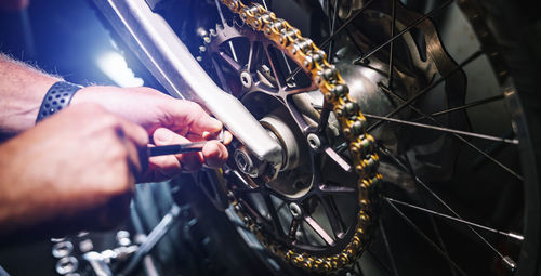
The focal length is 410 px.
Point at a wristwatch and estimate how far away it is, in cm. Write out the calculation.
Pixel: (56, 99)
Endpoints: (36, 119), (73, 83)
Size in pixels = √((73 - 36)² + (119 - 83)²) = 52 px
Actual size ≈ 6.4 cm
Depth = focal length · actual size / size in pixels = 410 · 6.4 / 52 = 50.5 cm
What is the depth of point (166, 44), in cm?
49.2
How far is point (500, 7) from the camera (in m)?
0.304
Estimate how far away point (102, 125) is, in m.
0.362
